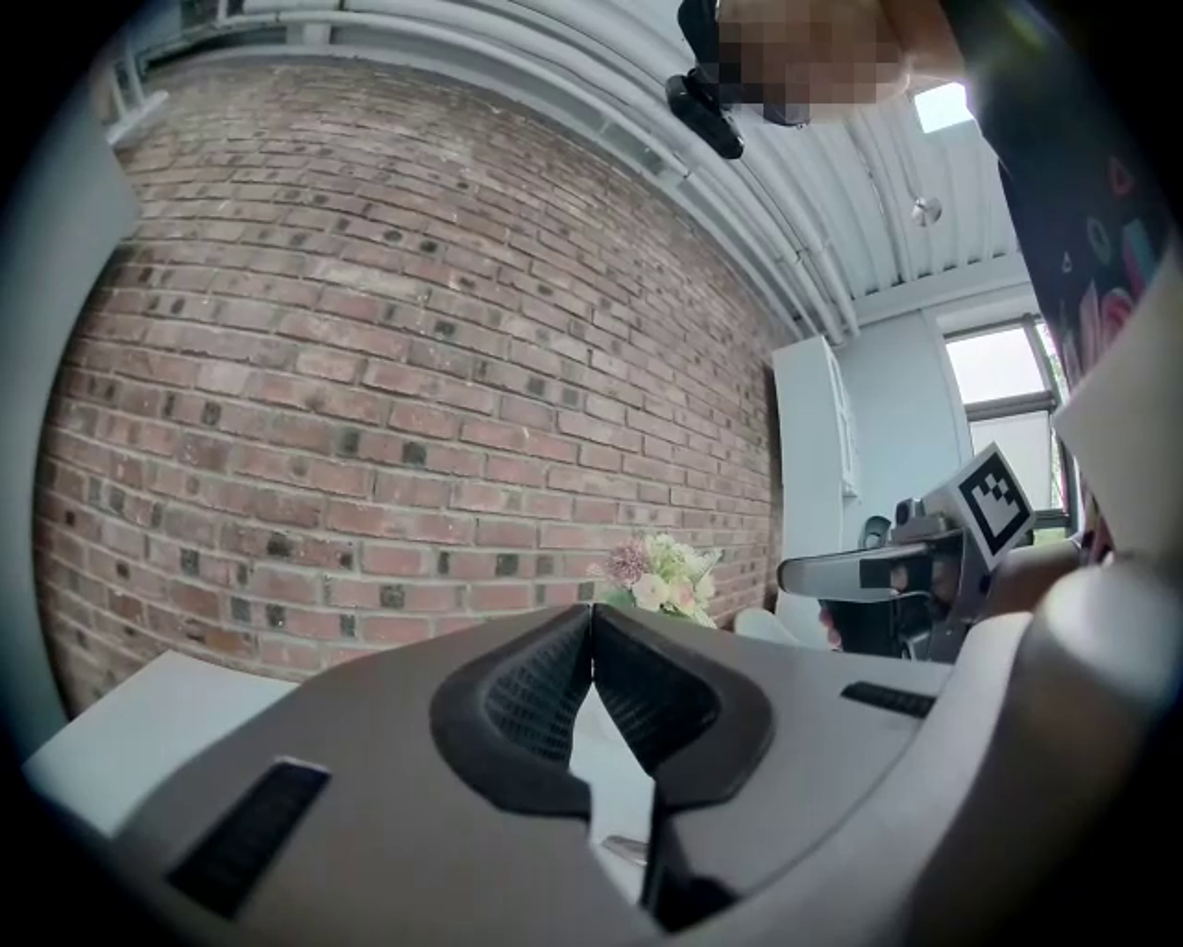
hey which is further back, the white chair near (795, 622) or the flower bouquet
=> The white chair.
